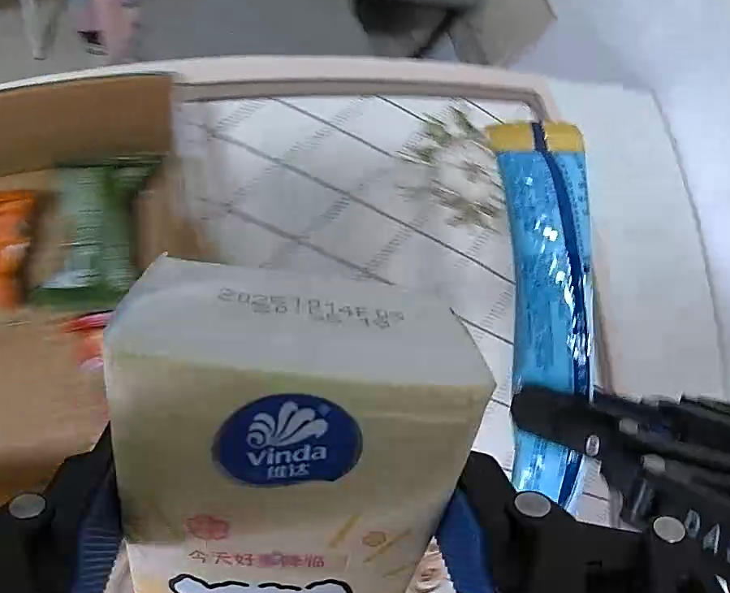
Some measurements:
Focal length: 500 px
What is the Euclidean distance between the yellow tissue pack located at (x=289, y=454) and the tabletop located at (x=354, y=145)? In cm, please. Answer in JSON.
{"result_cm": 39.0}
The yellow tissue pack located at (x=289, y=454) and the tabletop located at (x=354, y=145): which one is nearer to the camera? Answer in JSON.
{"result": "yellow tissue pack"}
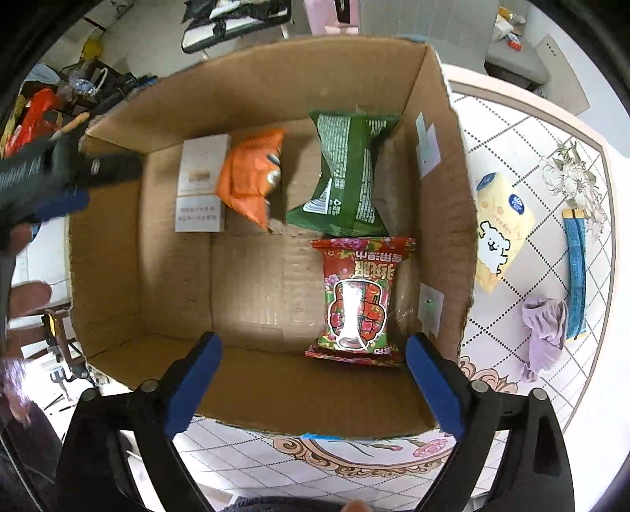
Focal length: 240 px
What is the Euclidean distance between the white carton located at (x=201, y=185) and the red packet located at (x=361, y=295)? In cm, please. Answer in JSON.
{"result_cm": 18.8}
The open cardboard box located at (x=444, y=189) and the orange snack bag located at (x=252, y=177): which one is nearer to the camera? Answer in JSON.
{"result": "open cardboard box"}
